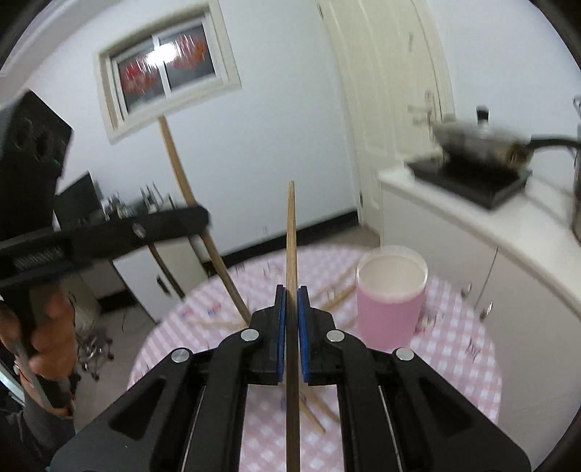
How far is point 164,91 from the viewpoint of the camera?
1185 millimetres

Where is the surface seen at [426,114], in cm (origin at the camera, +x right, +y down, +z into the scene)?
(61.9, -55.2, 76.3)

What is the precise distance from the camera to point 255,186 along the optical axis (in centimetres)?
158.7

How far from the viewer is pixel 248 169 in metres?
1.518

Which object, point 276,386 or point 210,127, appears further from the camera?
point 210,127

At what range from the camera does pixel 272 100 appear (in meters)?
1.333

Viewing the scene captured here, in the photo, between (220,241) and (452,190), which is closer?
(452,190)

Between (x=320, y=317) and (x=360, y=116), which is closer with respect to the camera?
(x=320, y=317)

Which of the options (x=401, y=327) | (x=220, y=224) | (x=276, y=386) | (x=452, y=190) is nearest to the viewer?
(x=401, y=327)

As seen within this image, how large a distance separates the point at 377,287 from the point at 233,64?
1.591m

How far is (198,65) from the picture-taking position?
116.0 cm

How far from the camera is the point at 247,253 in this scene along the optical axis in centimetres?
179.4

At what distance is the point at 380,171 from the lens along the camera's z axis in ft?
4.382

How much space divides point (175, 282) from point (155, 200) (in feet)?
2.295

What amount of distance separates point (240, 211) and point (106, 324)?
5.712ft

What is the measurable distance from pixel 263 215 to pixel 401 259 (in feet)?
4.949

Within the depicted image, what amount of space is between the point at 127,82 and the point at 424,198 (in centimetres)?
197.2

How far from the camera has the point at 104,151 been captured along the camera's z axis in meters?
1.153

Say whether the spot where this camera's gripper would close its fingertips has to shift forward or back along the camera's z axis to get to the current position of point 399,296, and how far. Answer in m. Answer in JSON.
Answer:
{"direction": "forward", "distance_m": 0.059}

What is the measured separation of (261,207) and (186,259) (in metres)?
0.670

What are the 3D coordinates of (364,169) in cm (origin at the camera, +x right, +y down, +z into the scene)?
(54.7, -49.0, 151.5)

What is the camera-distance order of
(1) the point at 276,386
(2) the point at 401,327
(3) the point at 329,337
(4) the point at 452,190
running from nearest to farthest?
(3) the point at 329,337 → (2) the point at 401,327 → (1) the point at 276,386 → (4) the point at 452,190

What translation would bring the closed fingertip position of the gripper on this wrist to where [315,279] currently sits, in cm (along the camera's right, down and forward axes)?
(4.6, 4.0, 27.1)

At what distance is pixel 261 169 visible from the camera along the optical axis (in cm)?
154.0

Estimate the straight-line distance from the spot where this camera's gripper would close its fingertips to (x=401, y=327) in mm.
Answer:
161

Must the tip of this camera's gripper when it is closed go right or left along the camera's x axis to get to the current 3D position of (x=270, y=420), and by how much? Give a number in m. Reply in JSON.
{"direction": "left", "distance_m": 0.023}

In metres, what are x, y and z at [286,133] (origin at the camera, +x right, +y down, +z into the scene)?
(-0.020, -0.726, 1.461)
